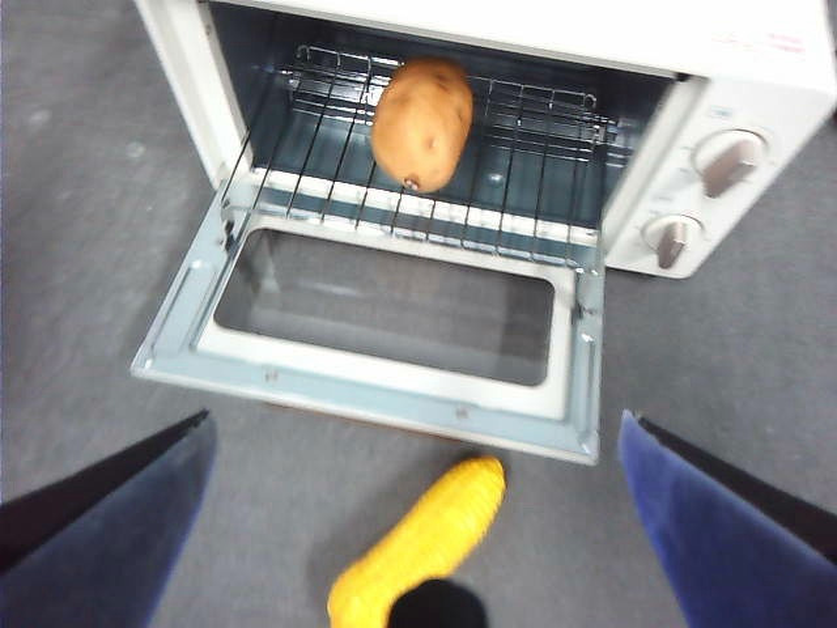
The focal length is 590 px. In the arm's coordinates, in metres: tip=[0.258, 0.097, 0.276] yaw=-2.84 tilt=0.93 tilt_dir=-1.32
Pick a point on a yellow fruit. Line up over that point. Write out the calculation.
Yellow fruit: pixel (425, 542)
Going straight down, the gripper lands at: (393, 572)
Gap right in the picture ≈ 0.017 m
Gap up in the picture ≈ 0.016 m
Picture right, in the arm's axes = (cos(yaw), sin(yaw)) = (cos(-2.84), sin(-2.84)) = (-0.955, -0.297)
Picture up, in the arm's axes = (-sin(yaw), cos(yaw)) = (0.297, -0.955)
Move = gap right × picture right + gap up × picture up = 0.017 × (-0.955, -0.297) + 0.016 × (0.297, -0.955) = (-0.011, -0.020) m
Goal = tip + move = (0.258, 0.097) + (-0.011, -0.020) = (0.247, 0.077) m
Length of the move = √((-0.011)² + (-0.020)²) = 0.023 m
Lined up before the move (within 0.02 m)? 0.023 ≥ 0.02, so no
